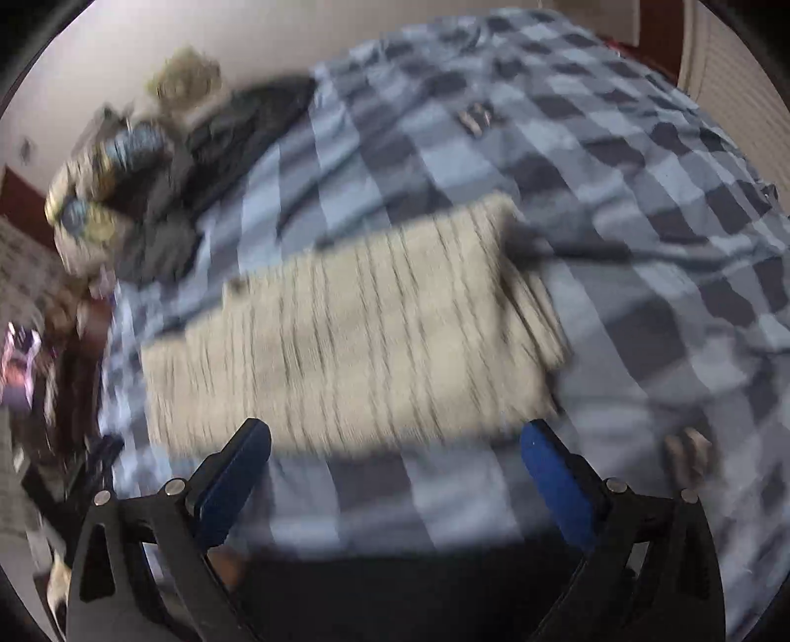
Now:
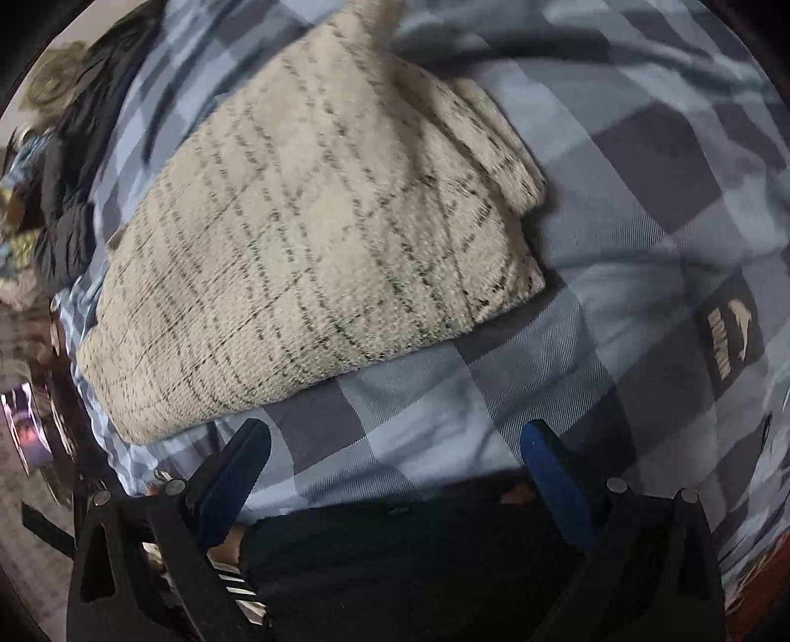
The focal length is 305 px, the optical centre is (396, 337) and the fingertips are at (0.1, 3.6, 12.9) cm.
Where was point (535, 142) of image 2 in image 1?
[567, 324]
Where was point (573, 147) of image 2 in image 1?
[591, 332]
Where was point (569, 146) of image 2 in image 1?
[588, 330]
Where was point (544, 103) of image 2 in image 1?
[578, 297]
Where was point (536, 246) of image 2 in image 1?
[555, 389]
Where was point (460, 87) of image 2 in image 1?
[530, 279]
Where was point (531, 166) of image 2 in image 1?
[561, 340]
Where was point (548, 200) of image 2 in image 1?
[567, 363]
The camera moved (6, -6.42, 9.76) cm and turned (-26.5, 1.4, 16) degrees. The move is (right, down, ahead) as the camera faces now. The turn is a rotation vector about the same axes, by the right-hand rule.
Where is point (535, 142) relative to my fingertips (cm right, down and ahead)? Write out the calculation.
Match in image 1: (567, 324)
Lens distortion: too large to triangulate
Depth ~ 15.9 cm
Right of the camera ~ 9.4 cm
Down from the camera ~ -13.2 cm
Offset = (right, down, depth) - fingertips = (9.4, -13.2, 15.9) - (0.1, 3.6, 12.9) = (9.3, -16.8, 3.0) cm
Would the fingertips close on that exact spot? no
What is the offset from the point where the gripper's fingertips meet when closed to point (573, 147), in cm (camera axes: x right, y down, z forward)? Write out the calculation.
Match in image 1: (591, 332)
Lens distortion: too large to triangulate
Depth ~ 15.2 cm
Right of the camera ~ 12.2 cm
Down from the camera ~ -13.0 cm
Offset = (right, down, depth) - fingertips = (12.2, -13.0, 15.2) - (0.1, 3.6, 12.9) = (12.1, -16.6, 2.3) cm
Would the fingertips close on that exact spot? no
